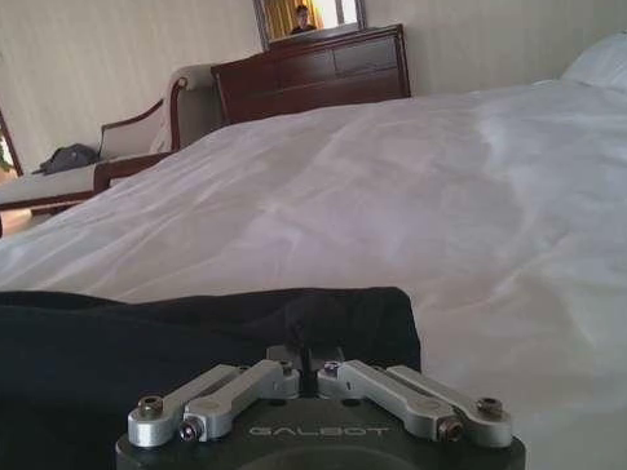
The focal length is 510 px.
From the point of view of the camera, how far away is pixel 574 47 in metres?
3.10

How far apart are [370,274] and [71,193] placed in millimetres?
3294

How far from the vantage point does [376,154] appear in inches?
30.65

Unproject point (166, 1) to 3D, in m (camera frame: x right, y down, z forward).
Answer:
(-1.030, -1.634, 3.467)

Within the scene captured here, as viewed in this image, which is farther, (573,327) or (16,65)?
(16,65)

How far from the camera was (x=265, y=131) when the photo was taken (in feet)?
4.33

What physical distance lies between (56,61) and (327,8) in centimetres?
215.2

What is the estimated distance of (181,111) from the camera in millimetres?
2985

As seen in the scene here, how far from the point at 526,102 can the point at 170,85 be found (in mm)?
2430

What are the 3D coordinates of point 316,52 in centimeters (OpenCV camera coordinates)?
(1.2, -106.4, 295.3)

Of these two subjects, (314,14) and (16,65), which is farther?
(16,65)

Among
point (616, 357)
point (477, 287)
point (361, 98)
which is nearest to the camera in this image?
point (616, 357)

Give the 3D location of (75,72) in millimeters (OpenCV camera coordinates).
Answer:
(-1841, -1259, 3786)

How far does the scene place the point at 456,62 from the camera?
326.4 centimetres

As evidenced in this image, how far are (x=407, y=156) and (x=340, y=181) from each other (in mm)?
117

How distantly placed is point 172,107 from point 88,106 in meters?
1.34

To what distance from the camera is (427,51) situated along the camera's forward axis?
327.3 centimetres

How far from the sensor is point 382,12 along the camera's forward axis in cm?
324.4

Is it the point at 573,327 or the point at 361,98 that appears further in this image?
the point at 361,98

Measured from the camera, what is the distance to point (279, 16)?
333.5 cm

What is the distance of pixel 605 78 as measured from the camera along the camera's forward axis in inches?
42.56

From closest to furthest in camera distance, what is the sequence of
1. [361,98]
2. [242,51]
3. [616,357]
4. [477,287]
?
1. [616,357]
2. [477,287]
3. [361,98]
4. [242,51]

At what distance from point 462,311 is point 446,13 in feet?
10.67
